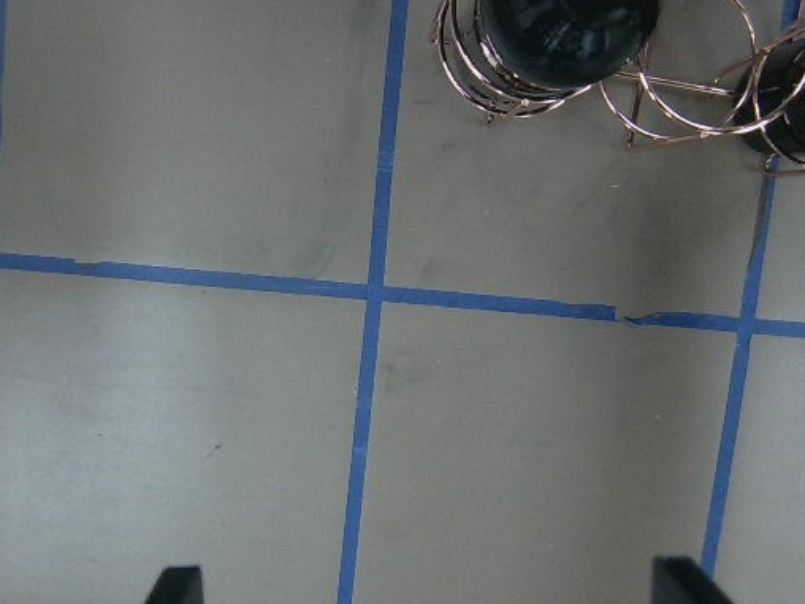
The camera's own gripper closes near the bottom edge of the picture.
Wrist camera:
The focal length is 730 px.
The straight-line distance between the gripper tips and the bottle near <566, 0> is 8.2 in.
